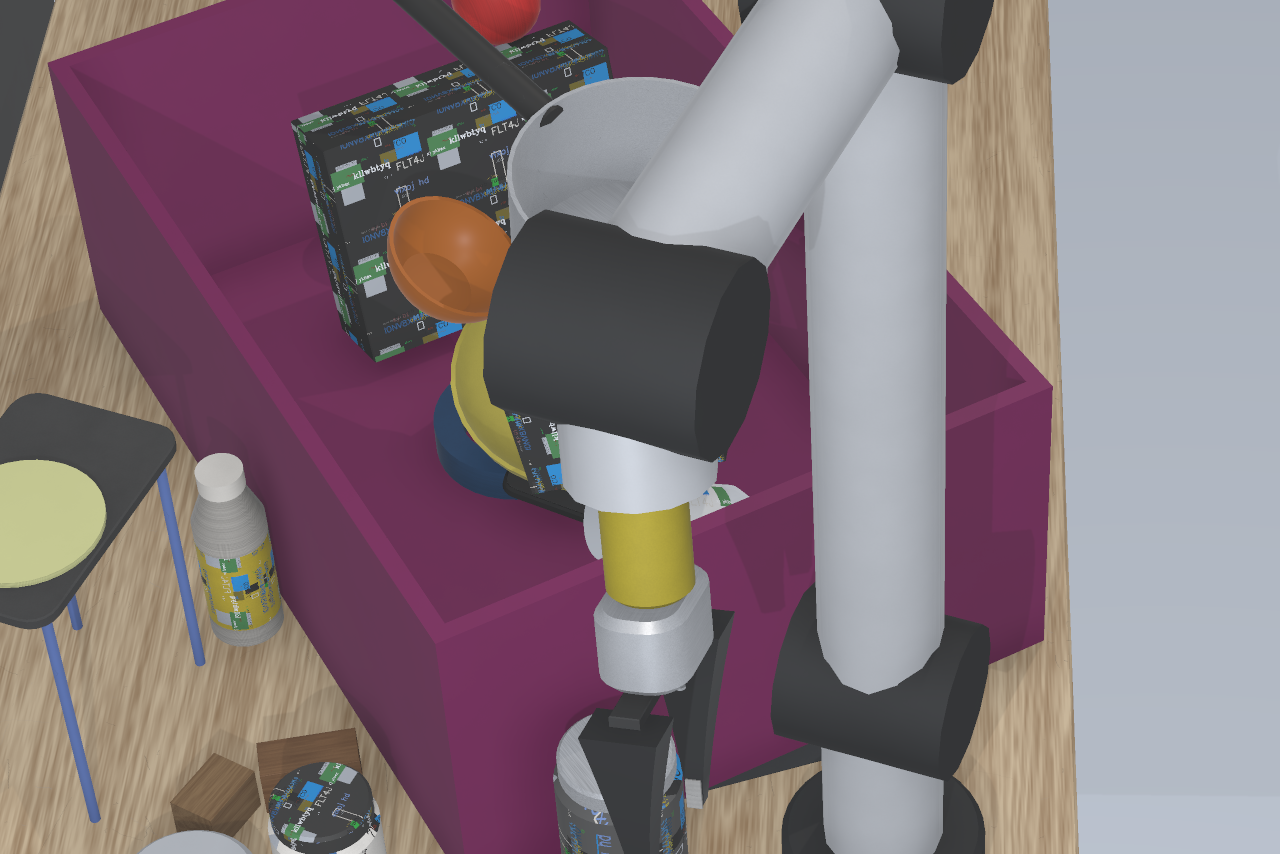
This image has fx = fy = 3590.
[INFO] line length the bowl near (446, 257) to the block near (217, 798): 1.4 feet
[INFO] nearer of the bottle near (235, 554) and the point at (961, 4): The point at (961, 4)
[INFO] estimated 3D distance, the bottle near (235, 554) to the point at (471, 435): 0.6 feet
